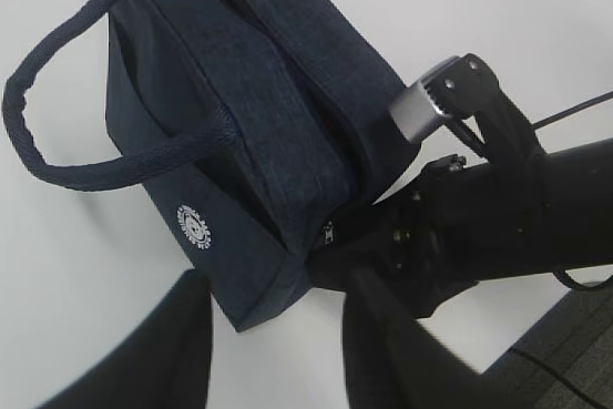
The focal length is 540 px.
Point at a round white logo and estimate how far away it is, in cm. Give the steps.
Position in the image: (196, 225)
Edge pixels: (181, 207), (208, 247)
Span in the image = √((208 − 181)² + (247 − 207)²) = 48 px
True span ≈ 3.0 cm
Depth = focal length × true span ÷ span in the image = 540 × 3.0 ÷ 48 = 33.8 cm
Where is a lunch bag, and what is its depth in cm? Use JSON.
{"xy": [246, 82], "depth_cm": 25.5}
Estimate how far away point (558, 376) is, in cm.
111.3
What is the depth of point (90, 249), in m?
0.41
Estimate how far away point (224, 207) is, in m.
0.29
